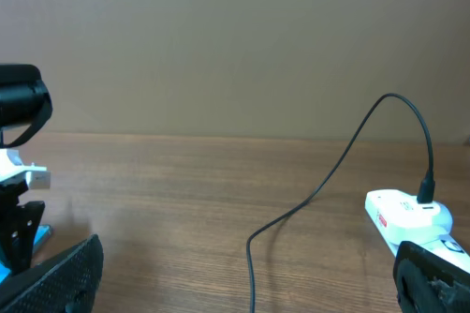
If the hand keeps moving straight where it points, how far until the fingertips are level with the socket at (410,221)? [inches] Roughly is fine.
Estimated 7 in.
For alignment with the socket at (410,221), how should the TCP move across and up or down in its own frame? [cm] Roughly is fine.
The in-plane displacement from the gripper axis to the socket at (410,221) amounts to 16 cm to the right and 13 cm down.
